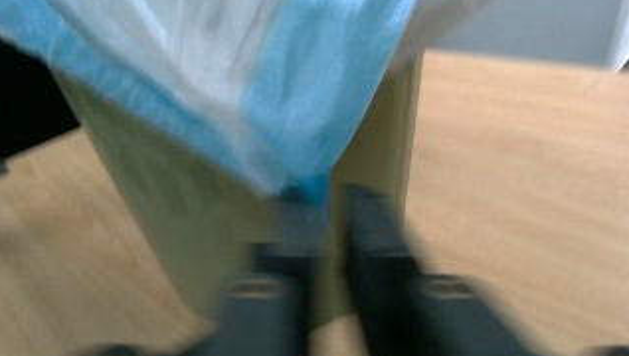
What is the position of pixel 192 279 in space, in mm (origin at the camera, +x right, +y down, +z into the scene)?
(-68, 57, 235)

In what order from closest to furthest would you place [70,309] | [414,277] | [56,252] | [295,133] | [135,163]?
[414,277] → [295,133] → [135,163] → [70,309] → [56,252]

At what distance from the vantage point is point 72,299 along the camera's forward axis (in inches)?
10.99

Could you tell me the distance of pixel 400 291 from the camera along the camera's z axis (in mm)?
74

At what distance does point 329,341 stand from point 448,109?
0.303 meters

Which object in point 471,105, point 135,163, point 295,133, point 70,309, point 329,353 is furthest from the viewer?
point 471,105

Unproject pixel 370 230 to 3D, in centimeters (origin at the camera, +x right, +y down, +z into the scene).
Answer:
(1.1, 1.0, 8.4)

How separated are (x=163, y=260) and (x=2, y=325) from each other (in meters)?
0.126

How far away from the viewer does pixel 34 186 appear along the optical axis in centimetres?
42.1

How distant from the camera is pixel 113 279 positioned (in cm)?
29.1

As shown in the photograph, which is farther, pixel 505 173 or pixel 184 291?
pixel 505 173

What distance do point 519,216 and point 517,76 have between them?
268mm

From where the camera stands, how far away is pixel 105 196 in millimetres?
387

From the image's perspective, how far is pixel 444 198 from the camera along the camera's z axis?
1.077 feet

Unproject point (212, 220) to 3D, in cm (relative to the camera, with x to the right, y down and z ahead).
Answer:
(-4.6, 1.9, 19.3)

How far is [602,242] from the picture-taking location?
10.76 inches

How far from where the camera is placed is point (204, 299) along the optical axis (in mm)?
240

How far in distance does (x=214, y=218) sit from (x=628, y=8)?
188.6 centimetres

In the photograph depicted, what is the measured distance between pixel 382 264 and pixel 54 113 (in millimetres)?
1254

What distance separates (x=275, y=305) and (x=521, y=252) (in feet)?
0.819

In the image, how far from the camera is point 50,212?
0.376 metres

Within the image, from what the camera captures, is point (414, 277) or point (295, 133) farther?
point (295, 133)
